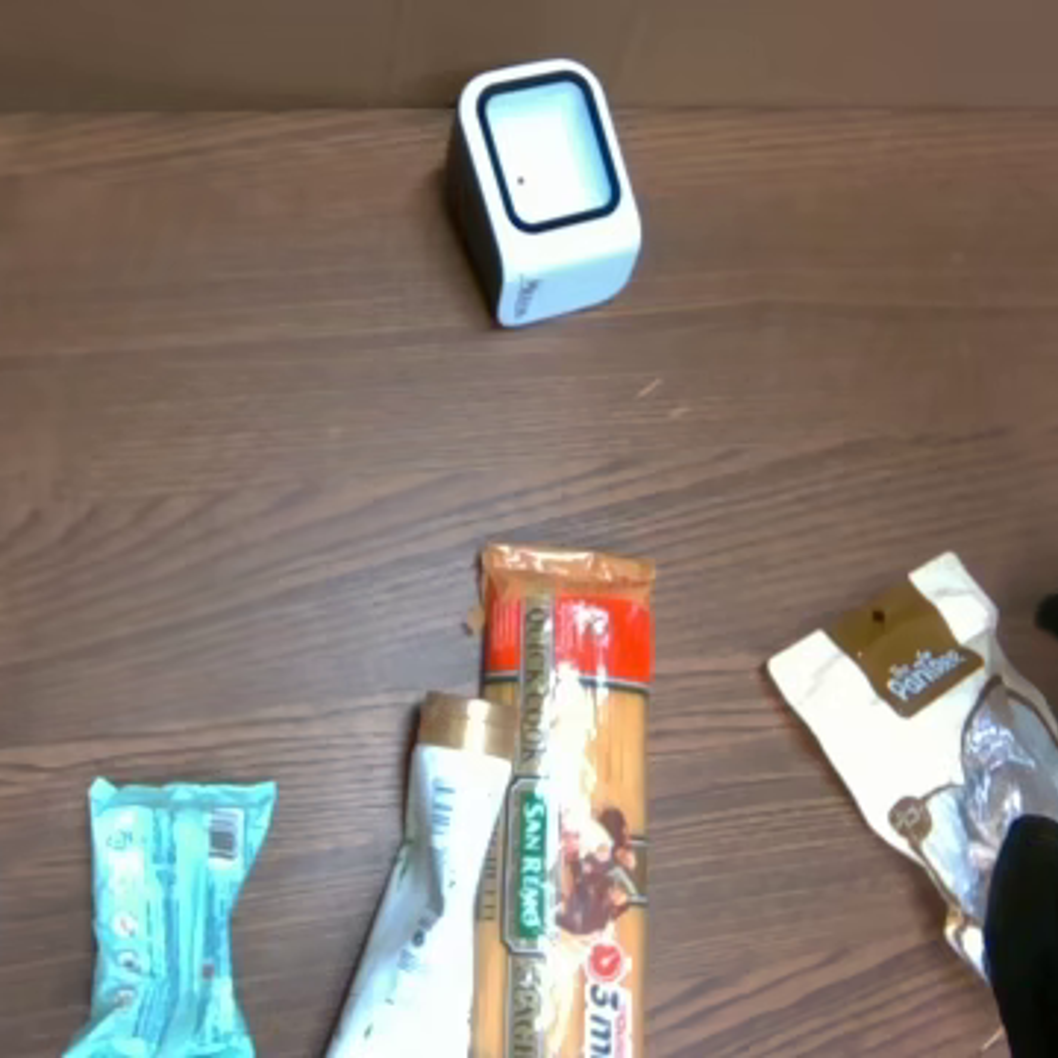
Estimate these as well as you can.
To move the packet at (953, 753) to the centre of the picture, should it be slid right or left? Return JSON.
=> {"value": "left"}
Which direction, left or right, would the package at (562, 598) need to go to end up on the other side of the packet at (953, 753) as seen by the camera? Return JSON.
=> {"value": "right"}
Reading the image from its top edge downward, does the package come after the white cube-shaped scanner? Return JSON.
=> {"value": "yes"}
